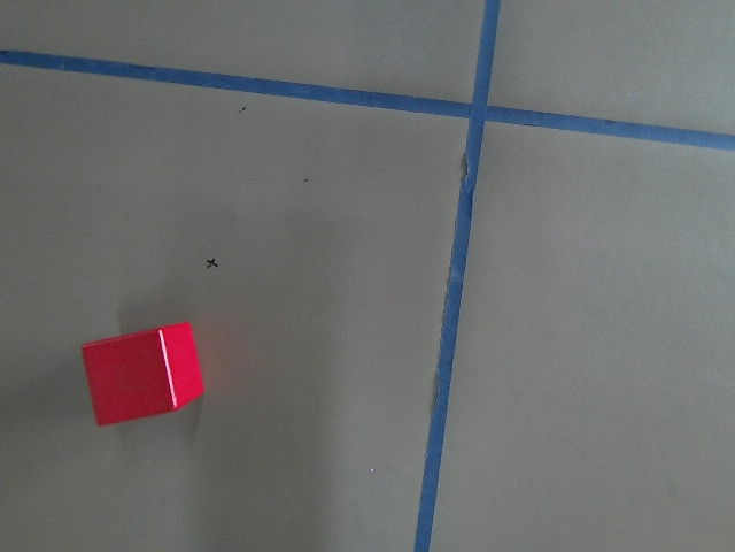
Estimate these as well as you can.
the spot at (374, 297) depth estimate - 0.359 m.
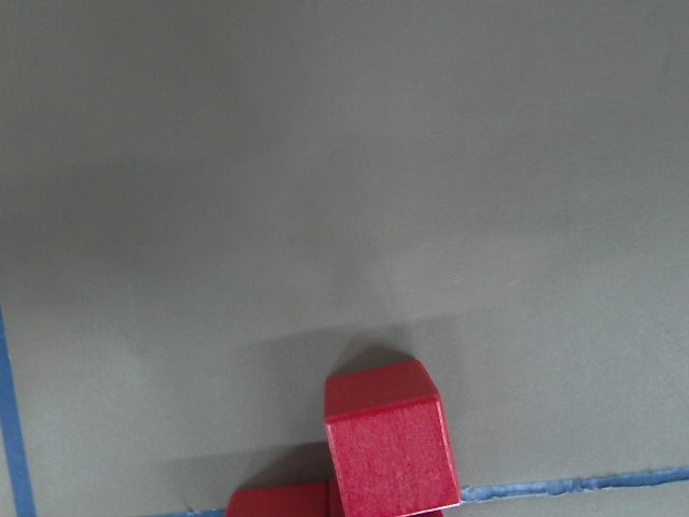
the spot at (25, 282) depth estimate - 0.249 m.
